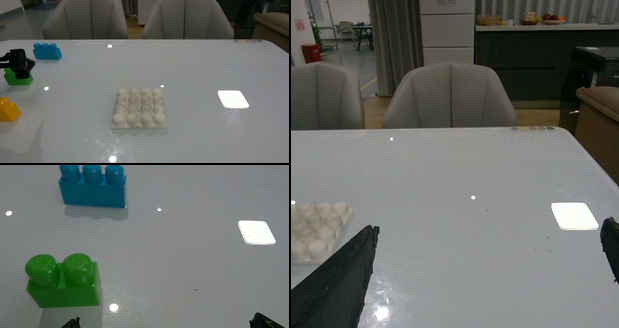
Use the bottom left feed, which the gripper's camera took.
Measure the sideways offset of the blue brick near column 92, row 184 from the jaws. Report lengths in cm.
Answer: left by 7.9 cm
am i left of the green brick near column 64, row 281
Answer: no
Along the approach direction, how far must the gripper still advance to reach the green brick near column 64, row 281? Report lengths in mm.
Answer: 90 mm
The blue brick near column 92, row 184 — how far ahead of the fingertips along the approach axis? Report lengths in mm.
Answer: 250 mm
